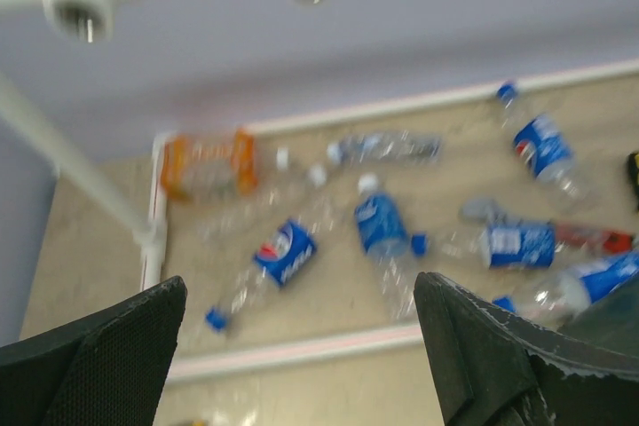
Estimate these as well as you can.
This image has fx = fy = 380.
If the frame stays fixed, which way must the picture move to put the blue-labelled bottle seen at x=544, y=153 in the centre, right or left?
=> left
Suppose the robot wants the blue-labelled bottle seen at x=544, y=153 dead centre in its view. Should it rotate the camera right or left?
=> right
